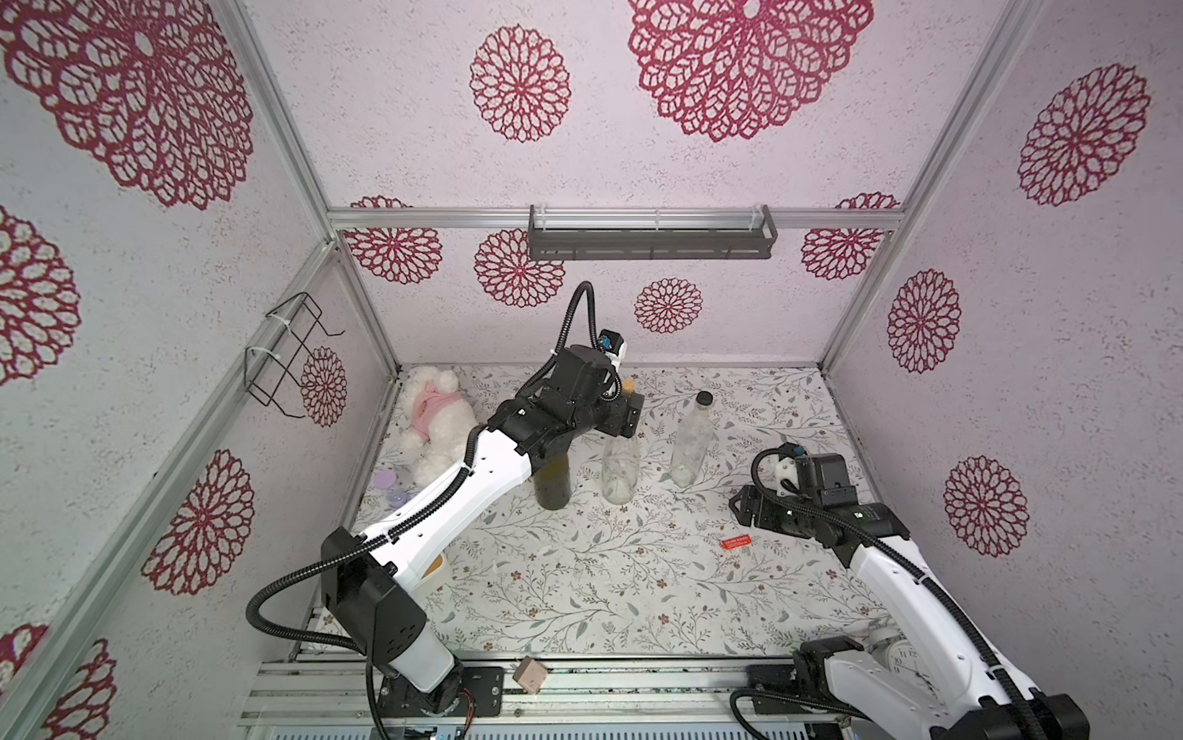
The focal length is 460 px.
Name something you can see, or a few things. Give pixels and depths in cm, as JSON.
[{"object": "small wooden block", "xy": [531, 676], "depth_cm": 75.4}]
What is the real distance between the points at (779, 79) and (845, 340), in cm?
65.2
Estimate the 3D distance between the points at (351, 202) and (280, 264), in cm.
20.3
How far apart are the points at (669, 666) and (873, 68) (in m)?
1.067
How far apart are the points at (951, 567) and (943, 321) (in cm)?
46.8
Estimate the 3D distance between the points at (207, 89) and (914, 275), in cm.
128.7
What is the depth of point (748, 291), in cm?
110.9
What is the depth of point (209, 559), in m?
0.678
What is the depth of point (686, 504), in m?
0.976
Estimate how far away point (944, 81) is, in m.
0.777
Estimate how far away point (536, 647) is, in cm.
80.4
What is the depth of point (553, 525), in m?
0.949
